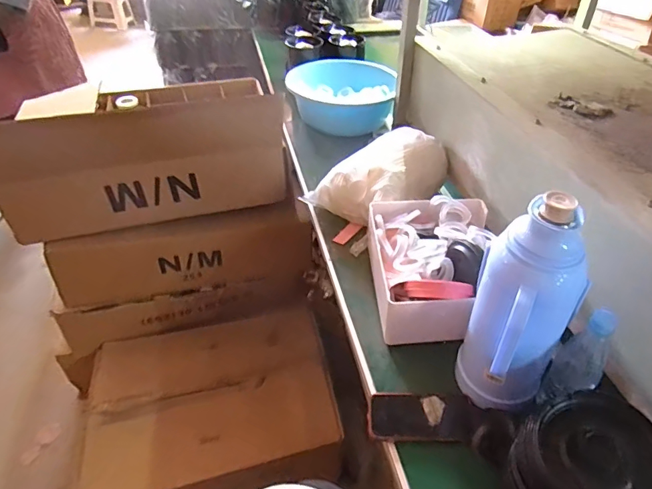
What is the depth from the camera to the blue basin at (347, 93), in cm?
156.3
